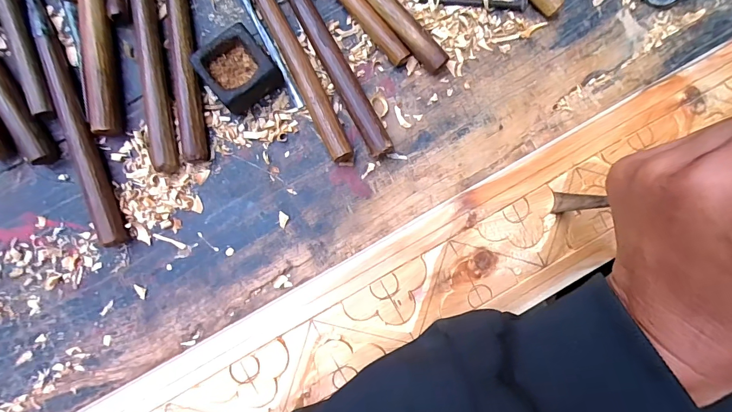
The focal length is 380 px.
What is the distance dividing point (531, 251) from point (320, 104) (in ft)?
0.62

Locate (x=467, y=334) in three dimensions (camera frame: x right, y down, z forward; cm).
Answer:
(5.7, 7.2, 21.6)

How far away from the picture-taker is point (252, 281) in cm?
29.8

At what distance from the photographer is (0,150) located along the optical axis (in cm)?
27.2

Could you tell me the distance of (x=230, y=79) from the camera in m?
0.28

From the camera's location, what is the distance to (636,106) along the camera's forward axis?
0.955 feet

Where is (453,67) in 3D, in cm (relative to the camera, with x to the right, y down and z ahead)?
(7.0, -11.1, 30.8)

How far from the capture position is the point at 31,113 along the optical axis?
0.28 m

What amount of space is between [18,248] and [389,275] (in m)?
0.28

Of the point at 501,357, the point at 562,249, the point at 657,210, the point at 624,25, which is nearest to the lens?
the point at 657,210

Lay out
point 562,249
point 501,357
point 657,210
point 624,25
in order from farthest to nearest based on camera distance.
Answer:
1. point 624,25
2. point 562,249
3. point 501,357
4. point 657,210

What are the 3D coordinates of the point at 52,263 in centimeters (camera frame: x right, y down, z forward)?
(-23.4, 4.3, 28.8)

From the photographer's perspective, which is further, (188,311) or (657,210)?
(188,311)

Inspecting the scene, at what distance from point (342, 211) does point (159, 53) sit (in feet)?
0.59

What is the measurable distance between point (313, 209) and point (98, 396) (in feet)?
0.70

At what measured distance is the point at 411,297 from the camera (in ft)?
0.91

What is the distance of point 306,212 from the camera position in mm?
300

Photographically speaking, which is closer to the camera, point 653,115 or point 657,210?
point 657,210

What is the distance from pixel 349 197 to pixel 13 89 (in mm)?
252

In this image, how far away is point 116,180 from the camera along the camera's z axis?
0.29 meters

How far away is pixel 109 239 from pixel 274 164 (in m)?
0.13

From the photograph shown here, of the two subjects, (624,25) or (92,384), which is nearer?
(92,384)

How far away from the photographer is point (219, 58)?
0.28 metres
